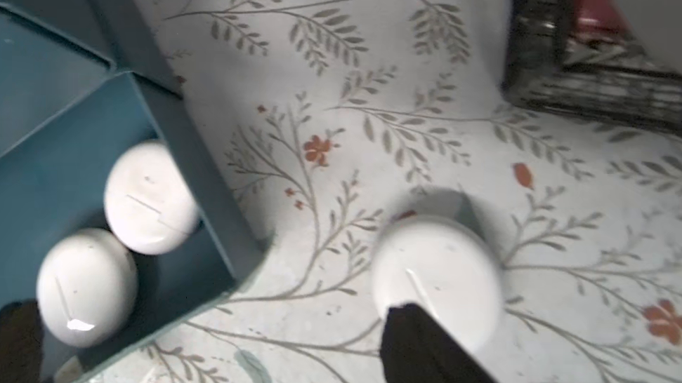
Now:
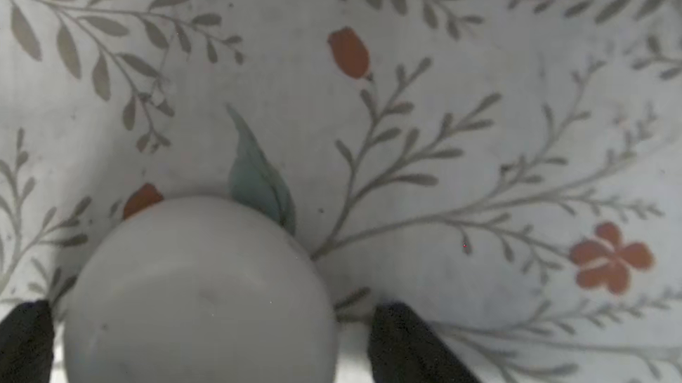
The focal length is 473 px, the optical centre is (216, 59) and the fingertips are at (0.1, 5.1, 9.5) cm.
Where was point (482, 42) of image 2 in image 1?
[592, 186]
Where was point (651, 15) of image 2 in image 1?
out of view
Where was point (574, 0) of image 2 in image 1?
[643, 178]
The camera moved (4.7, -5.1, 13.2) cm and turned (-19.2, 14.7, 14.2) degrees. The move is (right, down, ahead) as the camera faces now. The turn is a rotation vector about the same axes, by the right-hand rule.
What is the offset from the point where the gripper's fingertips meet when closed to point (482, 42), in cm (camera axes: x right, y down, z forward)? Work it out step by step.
Same point in image 1: (592, 186)
Lens distortion: small, but non-square pixels can throw off triangulation
Depth by eye ≈ 8.8 cm
Right of the camera = (x - centre x) · depth / focal length = (482 - 216) · 8.8 / 473 = 4.9 cm
Down from the camera = (y - centre y) · depth / focal length = (42 - 59) · 8.8 / 473 = -0.3 cm
Offset = (right, down, depth) - fingertips = (4.9, -0.3, 8.8) - (0.1, 5.1, 9.5) = (4.8, -5.4, -0.7) cm
Between the fingers? no
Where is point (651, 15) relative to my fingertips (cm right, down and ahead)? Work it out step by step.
Same point in image 1: out of view, so can't triangulate
Depth by eye ≈ 8.6 cm
Right of the camera = (x - centre x) · depth / focal length = (651 - 216) · 8.6 / 473 = 7.9 cm
Down from the camera = (y - centre y) · depth / focal length = (15 - 59) · 8.6 / 473 = -0.8 cm
Offset = (right, down, depth) - fingertips = (7.9, -0.8, 8.6) - (0.1, 5.1, 9.5) = (7.8, -5.9, -0.9) cm
Between the fingers? no
